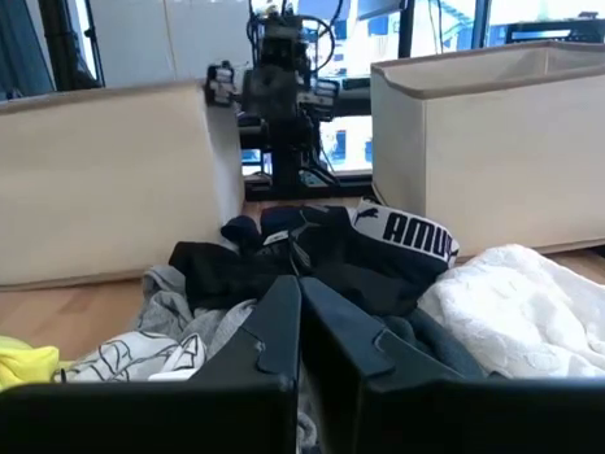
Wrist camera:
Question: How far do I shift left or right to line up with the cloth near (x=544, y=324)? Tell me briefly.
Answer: Roughly 19.0 centimeters to the right for the cloth near (x=544, y=324).

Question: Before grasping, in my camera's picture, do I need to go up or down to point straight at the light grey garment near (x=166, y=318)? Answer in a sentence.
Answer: Head down to aim at the light grey garment near (x=166, y=318).

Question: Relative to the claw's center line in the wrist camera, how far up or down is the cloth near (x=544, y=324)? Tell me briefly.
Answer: About 11.9 centimeters down.

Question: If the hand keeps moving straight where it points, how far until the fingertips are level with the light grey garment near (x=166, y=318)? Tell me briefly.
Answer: About 20.1 centimeters, forward only.

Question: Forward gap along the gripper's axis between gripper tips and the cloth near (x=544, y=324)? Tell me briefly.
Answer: 16.0 centimeters ahead.

